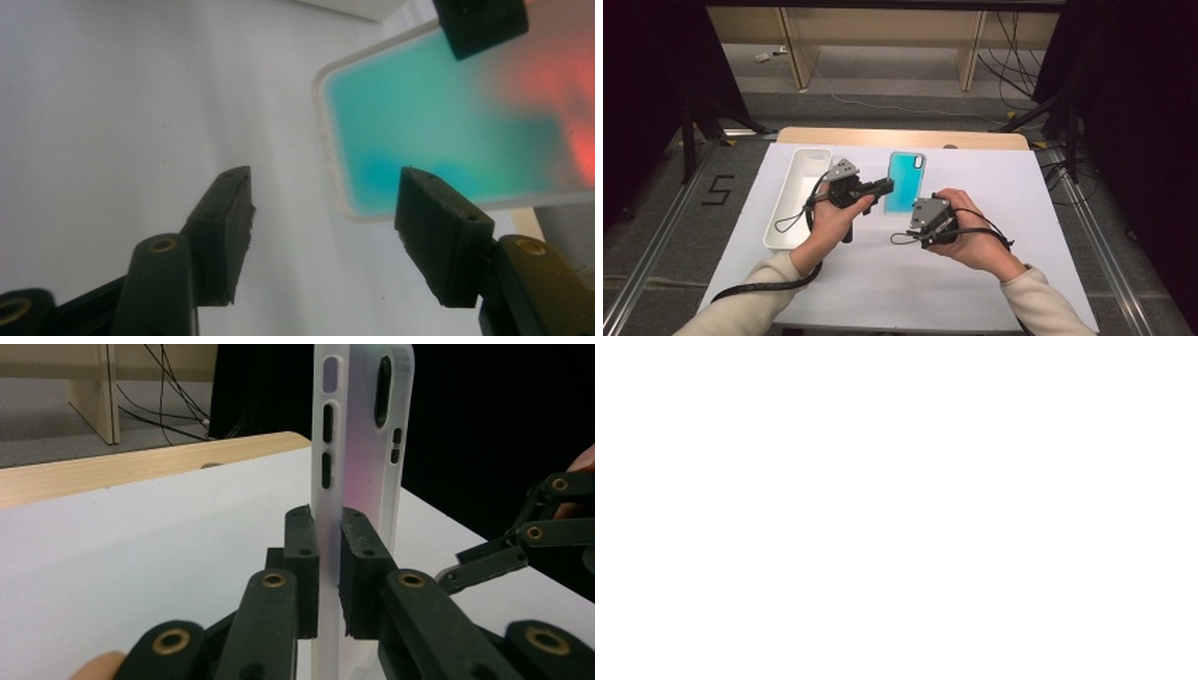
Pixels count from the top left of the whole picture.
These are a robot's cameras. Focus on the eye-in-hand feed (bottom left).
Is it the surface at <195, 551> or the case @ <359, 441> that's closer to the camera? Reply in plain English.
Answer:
The nearer one is the case @ <359, 441>.
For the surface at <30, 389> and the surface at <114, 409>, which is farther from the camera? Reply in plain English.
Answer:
The surface at <30, 389> is further away.
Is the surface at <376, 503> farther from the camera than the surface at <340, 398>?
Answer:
Yes.
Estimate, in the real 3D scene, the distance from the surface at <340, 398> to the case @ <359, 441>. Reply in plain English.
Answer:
roughly 0.05m
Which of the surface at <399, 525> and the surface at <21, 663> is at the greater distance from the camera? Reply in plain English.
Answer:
The surface at <399, 525> is further.
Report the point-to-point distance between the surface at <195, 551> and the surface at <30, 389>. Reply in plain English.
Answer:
Roughly 2.07m.
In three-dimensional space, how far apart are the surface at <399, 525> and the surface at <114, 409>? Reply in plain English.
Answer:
approx 1.48m
